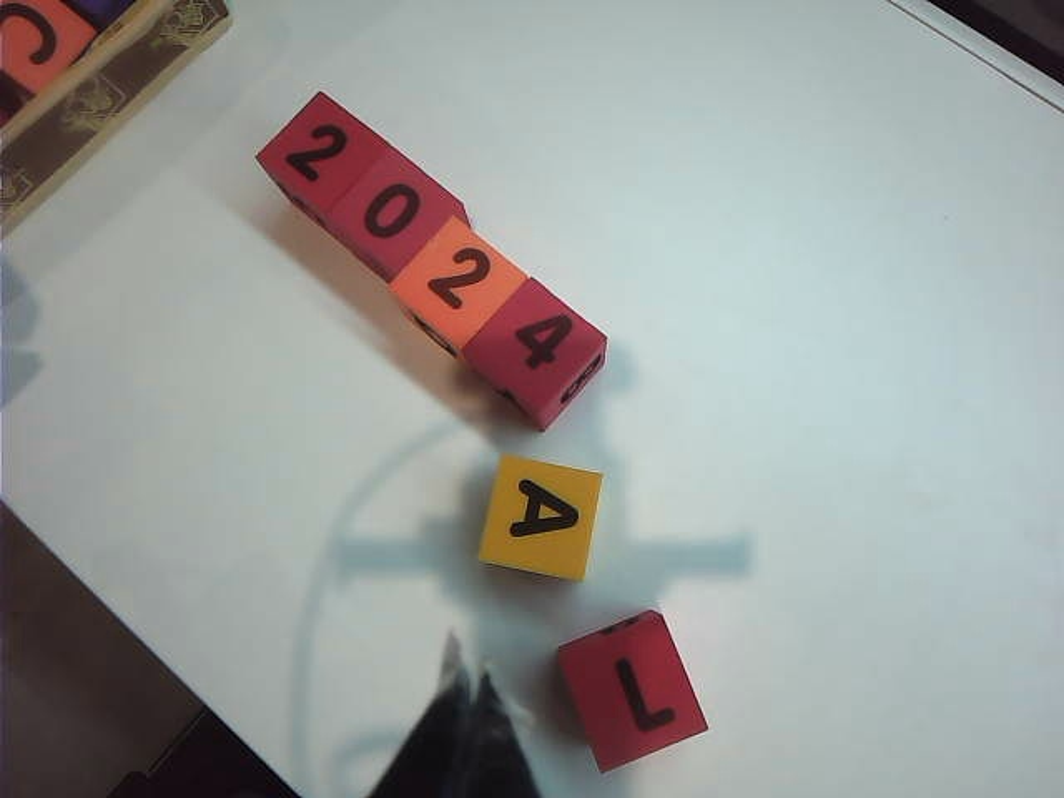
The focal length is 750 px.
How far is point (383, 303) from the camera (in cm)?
42.7
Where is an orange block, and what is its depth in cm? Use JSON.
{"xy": [456, 281], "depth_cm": 37.4}
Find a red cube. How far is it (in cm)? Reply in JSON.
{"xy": [323, 150], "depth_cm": 39.3}
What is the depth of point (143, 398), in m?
0.420
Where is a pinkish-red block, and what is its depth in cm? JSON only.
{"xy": [625, 677], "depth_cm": 33.1}
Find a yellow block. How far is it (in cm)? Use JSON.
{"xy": [544, 502], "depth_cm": 34.9}
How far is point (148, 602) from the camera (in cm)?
39.6
